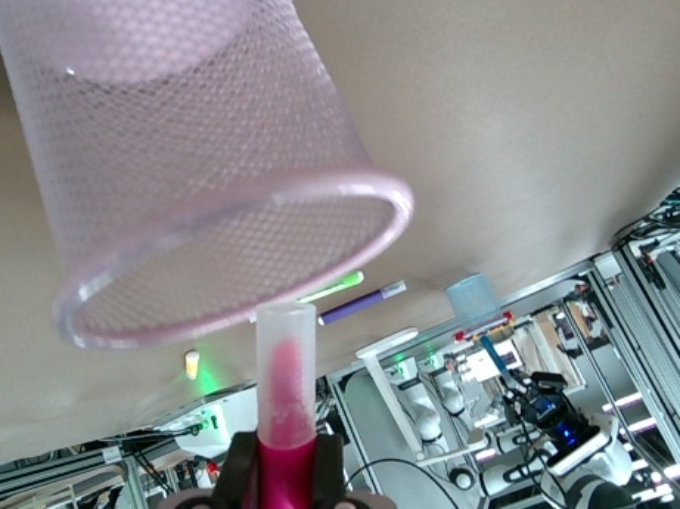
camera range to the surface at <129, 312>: 153 mm.
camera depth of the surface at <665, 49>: 388 mm.
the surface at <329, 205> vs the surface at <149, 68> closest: The surface at <149, 68>.
